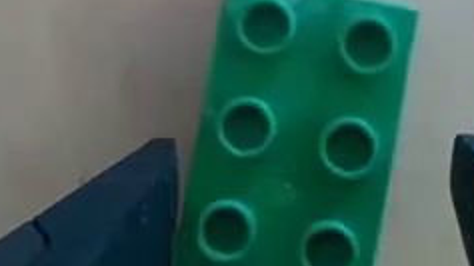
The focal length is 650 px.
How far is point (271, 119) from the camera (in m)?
0.100
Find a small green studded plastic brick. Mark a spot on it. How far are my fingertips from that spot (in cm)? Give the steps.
Where the fingertips would meet: at (323, 161), depth ≈ 10.9 cm
Small green studded plastic brick: at (309, 77), depth ≈ 10.3 cm
Forward = object depth - fingertip depth = 10.3 - 10.9 = -0.6 cm
Right of the fingertips ≈ -0.3 cm
Down from the fingertips ≈ -1.4 cm
Total distance = sqrt(forward^2 + right^2 + down^2) = sqrt((-0.6)^2 + (-0.3)^2 + (-1.4)^2) = 1.6 cm
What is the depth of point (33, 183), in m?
0.124
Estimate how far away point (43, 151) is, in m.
0.125
